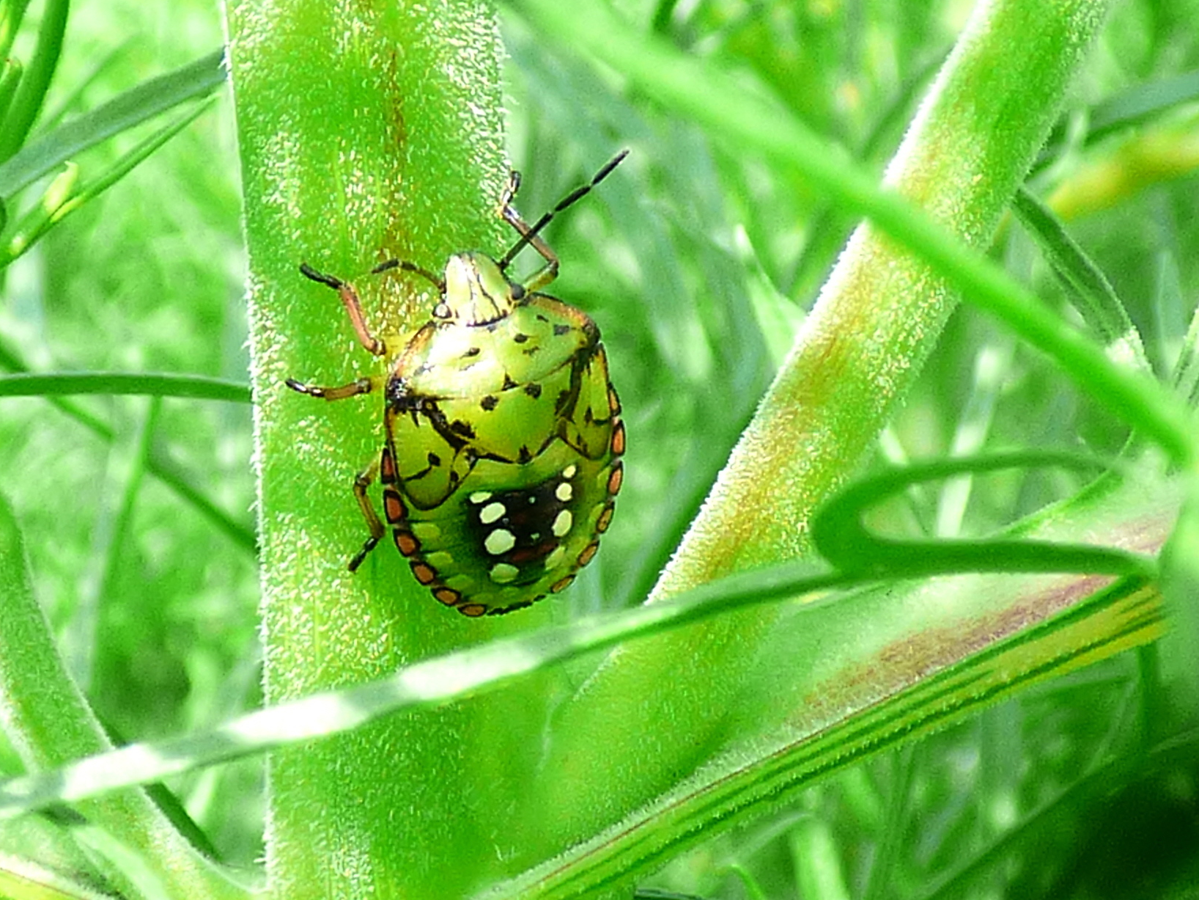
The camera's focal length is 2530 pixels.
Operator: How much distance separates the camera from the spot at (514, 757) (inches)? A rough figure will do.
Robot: 2 inches
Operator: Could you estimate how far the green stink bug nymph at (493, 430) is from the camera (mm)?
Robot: 65 millimeters
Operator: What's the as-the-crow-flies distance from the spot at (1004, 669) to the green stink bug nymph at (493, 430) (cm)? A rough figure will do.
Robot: 2 centimeters
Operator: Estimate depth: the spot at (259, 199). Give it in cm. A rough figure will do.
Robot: 5 centimeters
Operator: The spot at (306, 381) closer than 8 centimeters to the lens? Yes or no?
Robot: Yes
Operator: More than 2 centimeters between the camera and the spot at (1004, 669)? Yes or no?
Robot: Yes
